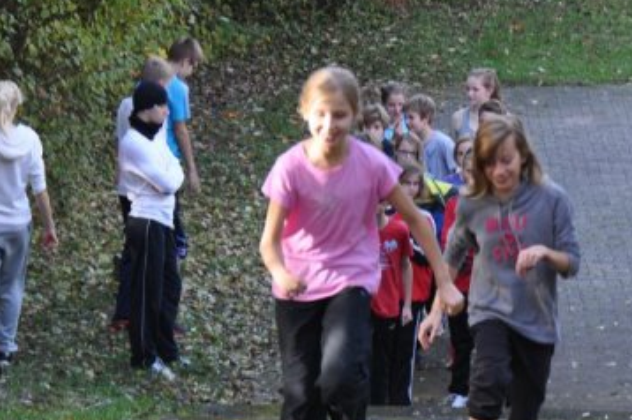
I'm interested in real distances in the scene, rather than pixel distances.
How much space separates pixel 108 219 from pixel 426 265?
18.2ft

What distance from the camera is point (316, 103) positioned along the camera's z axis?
6.81 metres

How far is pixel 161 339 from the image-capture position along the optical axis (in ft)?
39.3

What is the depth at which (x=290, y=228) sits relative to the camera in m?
6.98

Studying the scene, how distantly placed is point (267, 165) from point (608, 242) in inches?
159

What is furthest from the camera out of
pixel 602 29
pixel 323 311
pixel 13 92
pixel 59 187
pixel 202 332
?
pixel 602 29

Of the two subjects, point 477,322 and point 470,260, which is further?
point 470,260

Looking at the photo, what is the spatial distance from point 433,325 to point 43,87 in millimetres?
8649

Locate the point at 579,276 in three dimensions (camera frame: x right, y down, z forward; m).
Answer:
(2.19, 0.55, 15.21)

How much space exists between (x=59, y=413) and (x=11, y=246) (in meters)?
1.41

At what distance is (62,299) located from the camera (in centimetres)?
1348

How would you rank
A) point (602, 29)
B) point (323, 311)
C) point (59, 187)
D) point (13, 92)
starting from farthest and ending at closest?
point (602, 29), point (59, 187), point (13, 92), point (323, 311)

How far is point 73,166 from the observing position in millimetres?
16187

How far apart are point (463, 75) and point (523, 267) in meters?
15.9

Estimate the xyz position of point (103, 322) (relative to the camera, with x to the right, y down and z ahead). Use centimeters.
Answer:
(-149, 79, 1299)

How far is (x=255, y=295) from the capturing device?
14.7 meters

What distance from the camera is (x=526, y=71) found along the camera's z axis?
23.3 metres

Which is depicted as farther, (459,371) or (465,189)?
(459,371)

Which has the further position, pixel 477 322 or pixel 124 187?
pixel 124 187

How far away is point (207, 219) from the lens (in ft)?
55.3

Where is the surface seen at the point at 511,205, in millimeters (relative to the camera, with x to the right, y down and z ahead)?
(784, -18, 7394)

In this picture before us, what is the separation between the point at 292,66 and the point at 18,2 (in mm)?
8457

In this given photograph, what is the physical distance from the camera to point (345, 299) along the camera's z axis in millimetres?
6870
